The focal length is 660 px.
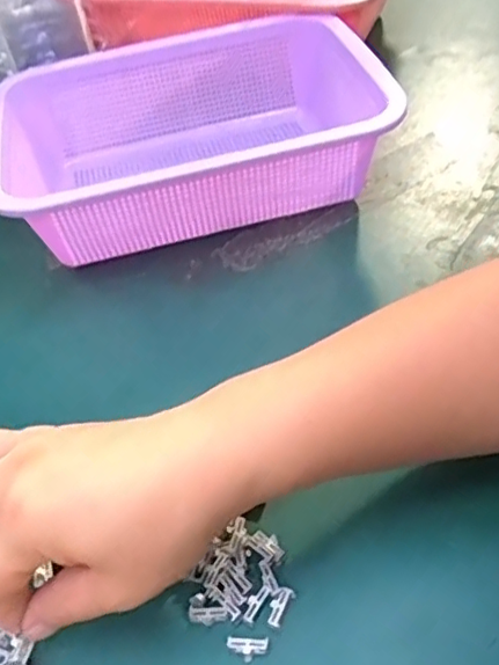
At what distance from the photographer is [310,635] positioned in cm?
26.6

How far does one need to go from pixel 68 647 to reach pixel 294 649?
9.4 centimetres

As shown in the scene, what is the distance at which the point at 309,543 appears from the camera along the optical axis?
0.945 feet

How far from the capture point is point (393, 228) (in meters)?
0.43

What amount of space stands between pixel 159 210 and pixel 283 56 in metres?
0.19

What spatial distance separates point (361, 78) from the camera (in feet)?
1.45

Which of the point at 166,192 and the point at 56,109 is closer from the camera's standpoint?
the point at 166,192

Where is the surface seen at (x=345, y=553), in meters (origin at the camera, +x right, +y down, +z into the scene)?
(0.042, 0.096, 0.285)

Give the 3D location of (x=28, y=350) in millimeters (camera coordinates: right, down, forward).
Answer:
(-133, 11, 398)

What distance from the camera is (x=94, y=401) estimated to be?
1.202 ft

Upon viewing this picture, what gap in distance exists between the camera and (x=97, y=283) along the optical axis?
43.2 centimetres

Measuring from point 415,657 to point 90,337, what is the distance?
24.7 centimetres

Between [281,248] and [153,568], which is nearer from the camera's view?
[153,568]

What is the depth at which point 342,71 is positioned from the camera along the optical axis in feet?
1.54

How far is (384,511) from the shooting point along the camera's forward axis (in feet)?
0.97

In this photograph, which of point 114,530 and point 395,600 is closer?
point 114,530

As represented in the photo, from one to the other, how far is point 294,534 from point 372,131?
241mm

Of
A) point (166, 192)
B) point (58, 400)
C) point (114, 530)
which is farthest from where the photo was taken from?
point (166, 192)

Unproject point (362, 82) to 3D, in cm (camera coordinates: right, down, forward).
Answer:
(7.6, -16.6, 44.0)

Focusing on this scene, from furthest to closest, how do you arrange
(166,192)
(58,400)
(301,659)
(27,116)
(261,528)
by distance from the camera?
(27,116) > (166,192) > (58,400) > (261,528) > (301,659)

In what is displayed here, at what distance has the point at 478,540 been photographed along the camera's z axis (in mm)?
285

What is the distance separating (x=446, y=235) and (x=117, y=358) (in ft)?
0.73

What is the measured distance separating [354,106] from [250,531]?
0.971 ft
